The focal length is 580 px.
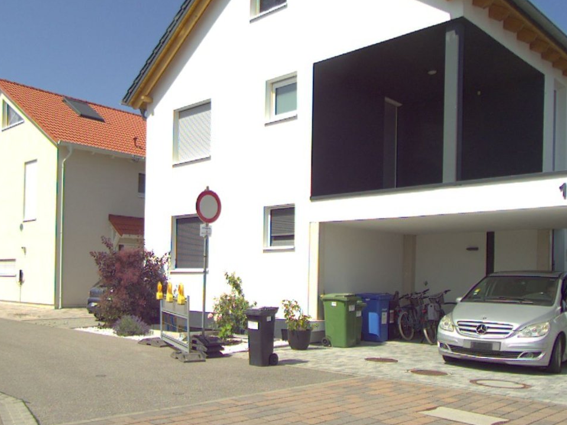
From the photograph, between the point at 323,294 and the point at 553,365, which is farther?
the point at 323,294

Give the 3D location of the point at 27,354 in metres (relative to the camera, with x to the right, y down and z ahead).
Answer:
(-4.39, 2.33, 9.33)

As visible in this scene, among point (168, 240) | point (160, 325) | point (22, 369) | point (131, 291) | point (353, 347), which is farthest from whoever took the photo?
point (168, 240)

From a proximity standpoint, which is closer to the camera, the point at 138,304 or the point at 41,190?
the point at 138,304

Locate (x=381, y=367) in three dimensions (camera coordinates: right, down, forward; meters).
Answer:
(1.45, 2.26, 9.00)

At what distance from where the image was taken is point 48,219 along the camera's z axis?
2016cm

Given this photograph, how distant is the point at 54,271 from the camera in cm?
1986

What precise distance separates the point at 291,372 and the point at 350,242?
6.22m

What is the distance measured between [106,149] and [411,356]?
15.4 meters

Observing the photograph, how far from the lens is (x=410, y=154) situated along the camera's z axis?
16401mm

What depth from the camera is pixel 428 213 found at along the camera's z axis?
12.2m

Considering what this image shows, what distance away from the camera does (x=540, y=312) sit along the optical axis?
31.9ft

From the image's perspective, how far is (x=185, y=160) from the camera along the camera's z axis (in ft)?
51.3

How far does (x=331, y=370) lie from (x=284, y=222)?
5.41 meters

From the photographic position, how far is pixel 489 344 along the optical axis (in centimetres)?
964

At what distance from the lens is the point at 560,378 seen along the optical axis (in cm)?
867

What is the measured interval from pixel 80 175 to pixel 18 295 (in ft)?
17.2

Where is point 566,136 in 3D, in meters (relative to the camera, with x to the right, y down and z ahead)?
(6.88, -1.74, 16.09)

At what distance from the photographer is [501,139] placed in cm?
1501

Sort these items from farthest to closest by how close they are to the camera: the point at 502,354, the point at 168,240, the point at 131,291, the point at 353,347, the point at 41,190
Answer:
the point at 41,190, the point at 168,240, the point at 131,291, the point at 353,347, the point at 502,354

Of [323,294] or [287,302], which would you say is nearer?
[287,302]

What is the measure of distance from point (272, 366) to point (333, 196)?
4.74m

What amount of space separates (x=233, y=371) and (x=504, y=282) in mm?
6395
